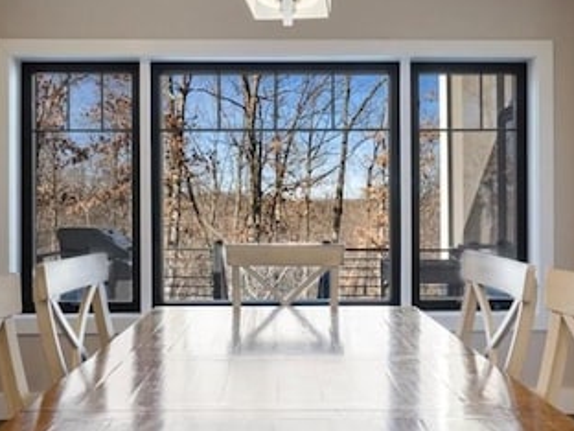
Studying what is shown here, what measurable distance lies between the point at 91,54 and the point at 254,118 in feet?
3.02

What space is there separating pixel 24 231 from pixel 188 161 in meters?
0.96

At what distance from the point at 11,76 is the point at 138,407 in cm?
289

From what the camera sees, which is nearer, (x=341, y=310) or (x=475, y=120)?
(x=341, y=310)

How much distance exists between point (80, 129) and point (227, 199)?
0.89 m

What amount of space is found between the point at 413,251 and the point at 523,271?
6.25ft

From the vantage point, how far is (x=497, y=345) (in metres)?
2.03

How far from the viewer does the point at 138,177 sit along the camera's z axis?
3739 mm

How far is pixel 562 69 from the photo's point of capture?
3658 millimetres

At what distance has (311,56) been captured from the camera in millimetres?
3653

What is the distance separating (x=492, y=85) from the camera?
383 centimetres

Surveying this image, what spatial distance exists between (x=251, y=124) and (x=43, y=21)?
3.93 ft

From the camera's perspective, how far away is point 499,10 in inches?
143

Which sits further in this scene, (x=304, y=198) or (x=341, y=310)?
(x=304, y=198)

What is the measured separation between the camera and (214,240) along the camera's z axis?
12.6ft

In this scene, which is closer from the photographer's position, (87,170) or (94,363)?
(94,363)

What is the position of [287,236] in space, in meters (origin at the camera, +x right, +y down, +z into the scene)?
(0.01, 0.12, 3.83)

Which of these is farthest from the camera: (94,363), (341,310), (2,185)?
(2,185)

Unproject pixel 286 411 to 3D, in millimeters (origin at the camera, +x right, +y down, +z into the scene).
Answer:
(-1, 338, 1192)

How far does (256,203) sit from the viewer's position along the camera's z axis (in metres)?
3.82

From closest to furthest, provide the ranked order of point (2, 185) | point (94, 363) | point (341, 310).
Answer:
point (94, 363)
point (341, 310)
point (2, 185)

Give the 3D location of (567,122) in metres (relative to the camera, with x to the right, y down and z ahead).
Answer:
(1.48, -0.49, 3.65)

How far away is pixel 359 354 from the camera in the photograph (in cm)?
167
